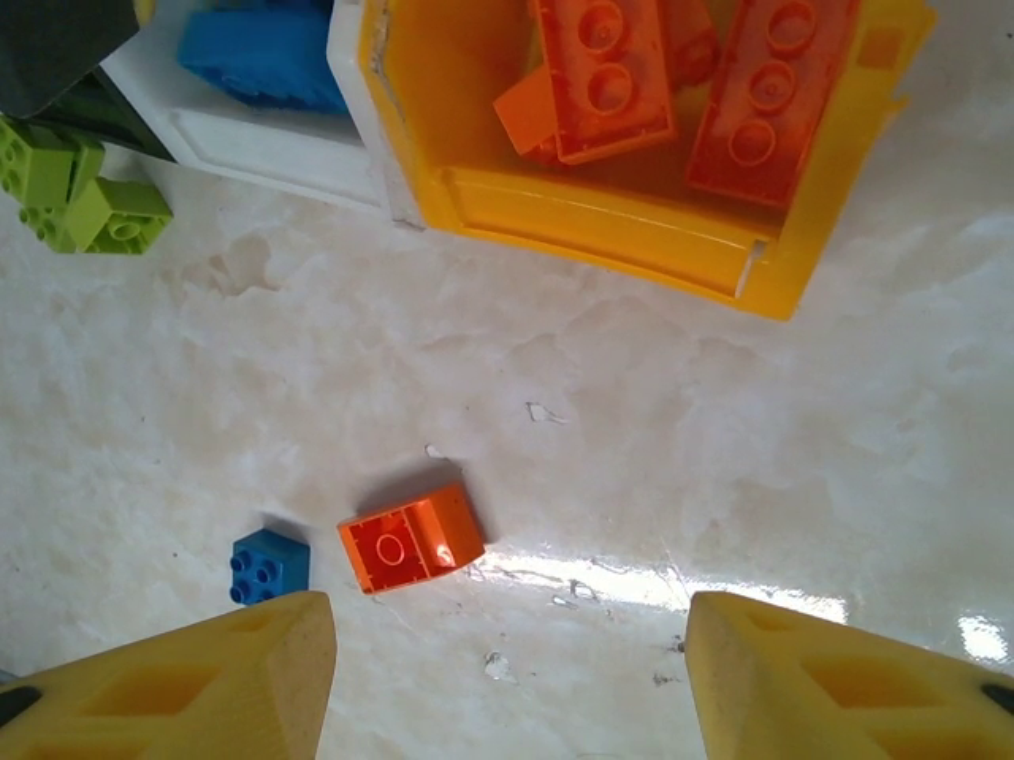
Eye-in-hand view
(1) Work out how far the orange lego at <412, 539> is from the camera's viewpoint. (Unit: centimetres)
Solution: It's roughly 24.6 cm from the lens.
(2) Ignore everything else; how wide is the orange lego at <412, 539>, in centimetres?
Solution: About 3.3 cm.
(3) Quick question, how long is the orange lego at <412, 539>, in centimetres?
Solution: Around 5.8 cm, longest side.
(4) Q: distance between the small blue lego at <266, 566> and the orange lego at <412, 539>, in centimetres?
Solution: I get 8.8 cm.
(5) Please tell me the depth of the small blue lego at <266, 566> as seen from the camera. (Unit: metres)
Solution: It's about 0.288 m away.
